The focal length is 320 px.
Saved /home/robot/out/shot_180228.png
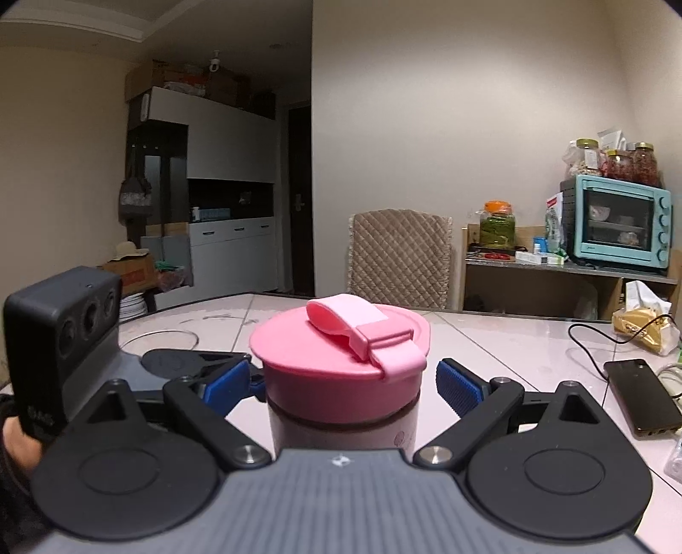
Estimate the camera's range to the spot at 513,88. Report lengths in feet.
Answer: 3.5 feet.
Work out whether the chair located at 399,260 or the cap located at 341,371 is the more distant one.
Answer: The chair.
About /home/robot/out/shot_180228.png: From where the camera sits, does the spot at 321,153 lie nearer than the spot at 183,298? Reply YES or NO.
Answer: YES.
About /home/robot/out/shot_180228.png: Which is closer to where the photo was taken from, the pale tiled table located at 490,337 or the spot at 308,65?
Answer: The pale tiled table located at 490,337.
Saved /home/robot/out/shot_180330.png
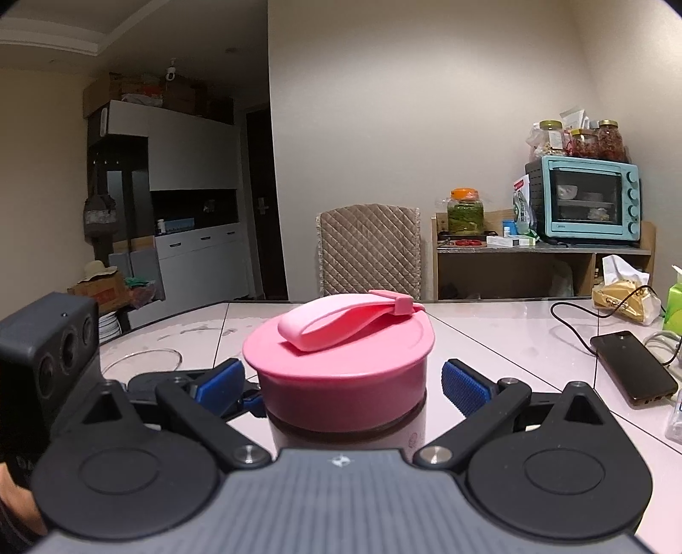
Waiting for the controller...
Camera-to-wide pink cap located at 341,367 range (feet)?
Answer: 0.4 feet.
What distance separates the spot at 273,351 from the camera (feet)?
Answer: 0.4 feet.
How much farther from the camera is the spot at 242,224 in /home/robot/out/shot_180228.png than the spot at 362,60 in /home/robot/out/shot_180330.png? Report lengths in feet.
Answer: 5.2 feet.
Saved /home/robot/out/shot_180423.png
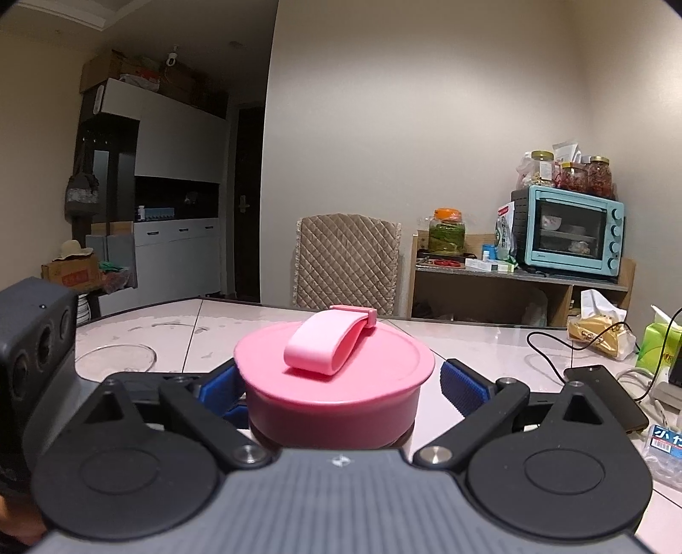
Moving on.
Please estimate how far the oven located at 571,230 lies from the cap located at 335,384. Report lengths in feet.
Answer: 4.1 feet.
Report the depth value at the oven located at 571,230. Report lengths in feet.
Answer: 3.1 feet.
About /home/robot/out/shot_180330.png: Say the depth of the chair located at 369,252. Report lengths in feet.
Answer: 4.3 feet.
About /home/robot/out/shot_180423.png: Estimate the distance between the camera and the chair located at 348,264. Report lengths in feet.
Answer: 4.3 feet.
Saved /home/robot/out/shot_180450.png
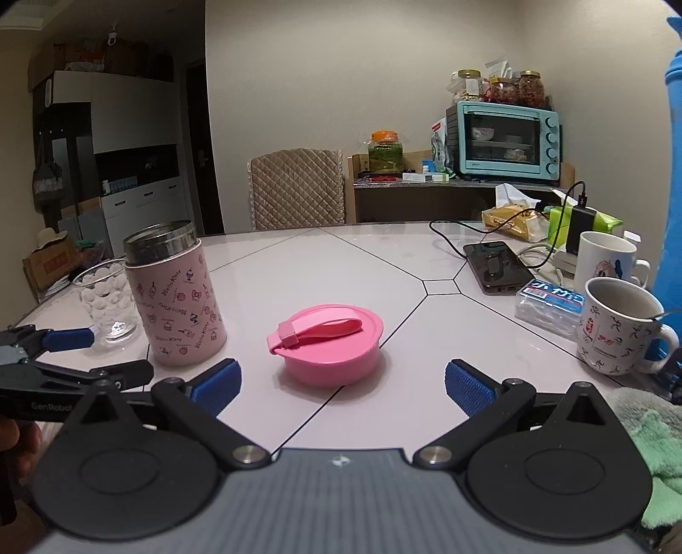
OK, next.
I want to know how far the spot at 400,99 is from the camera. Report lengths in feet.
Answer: 4.2 feet.
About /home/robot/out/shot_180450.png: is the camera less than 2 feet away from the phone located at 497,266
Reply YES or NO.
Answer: YES.
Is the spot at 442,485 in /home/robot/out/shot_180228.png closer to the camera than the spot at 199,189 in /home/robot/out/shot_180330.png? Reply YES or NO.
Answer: YES.
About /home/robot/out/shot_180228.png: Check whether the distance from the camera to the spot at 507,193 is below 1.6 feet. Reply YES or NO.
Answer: NO.
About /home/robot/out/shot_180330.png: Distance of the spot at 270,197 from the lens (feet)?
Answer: 10.4 feet.
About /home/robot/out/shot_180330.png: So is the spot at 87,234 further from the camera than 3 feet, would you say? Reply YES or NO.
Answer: YES.
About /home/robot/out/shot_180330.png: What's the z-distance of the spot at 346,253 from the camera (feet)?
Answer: 4.4 feet.
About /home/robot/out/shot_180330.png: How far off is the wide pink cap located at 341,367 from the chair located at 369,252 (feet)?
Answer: 3.9 feet.
